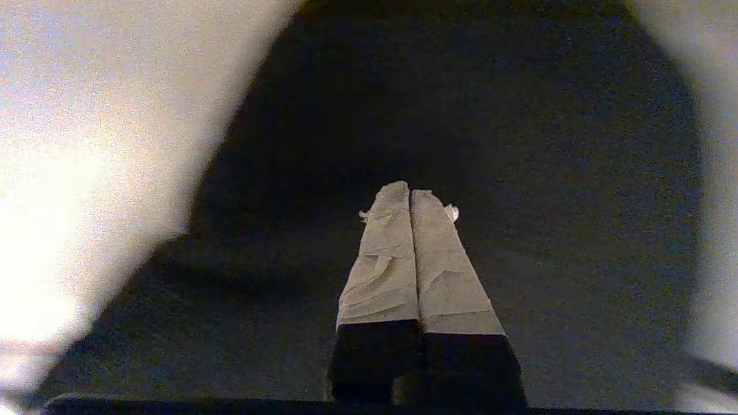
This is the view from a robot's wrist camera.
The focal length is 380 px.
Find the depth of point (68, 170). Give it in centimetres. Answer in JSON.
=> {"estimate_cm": 25.1}
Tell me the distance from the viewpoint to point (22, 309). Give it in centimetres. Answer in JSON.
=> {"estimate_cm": 24.9}
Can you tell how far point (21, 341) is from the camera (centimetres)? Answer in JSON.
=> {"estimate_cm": 24.9}
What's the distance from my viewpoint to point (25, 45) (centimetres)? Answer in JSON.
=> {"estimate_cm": 24.0}
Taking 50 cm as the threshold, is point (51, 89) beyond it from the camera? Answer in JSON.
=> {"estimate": false}
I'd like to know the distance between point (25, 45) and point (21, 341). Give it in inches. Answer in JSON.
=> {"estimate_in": 7.7}
